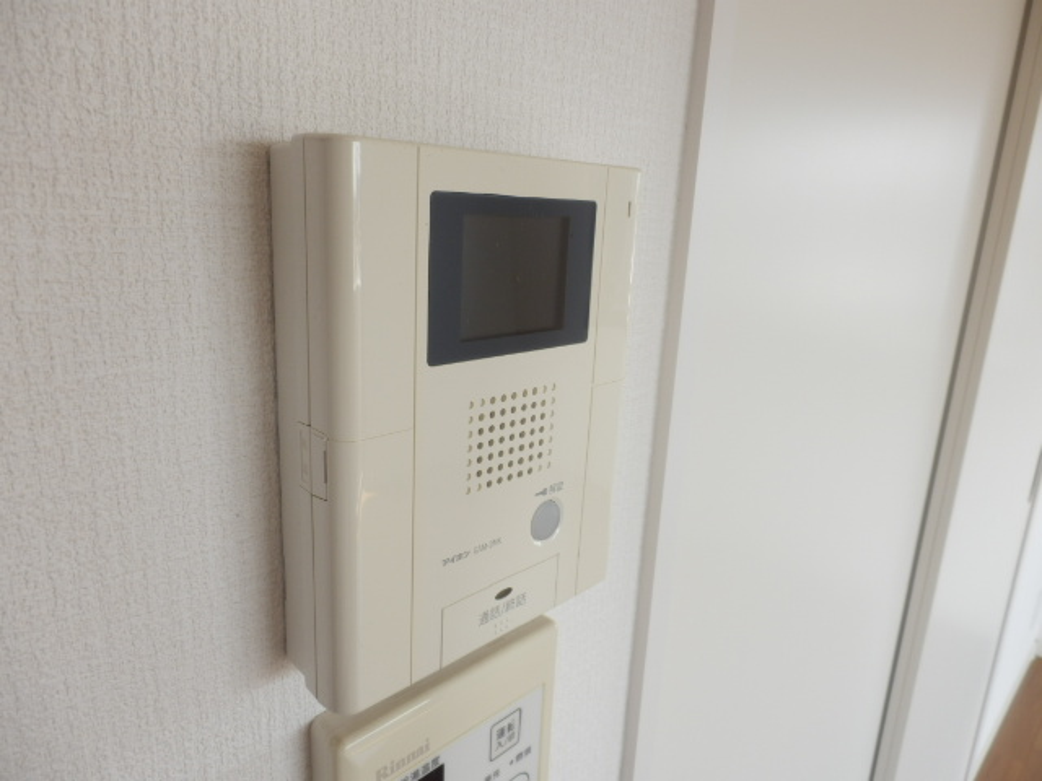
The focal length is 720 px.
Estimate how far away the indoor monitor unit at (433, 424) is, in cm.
28.9
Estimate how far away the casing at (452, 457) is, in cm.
28.9
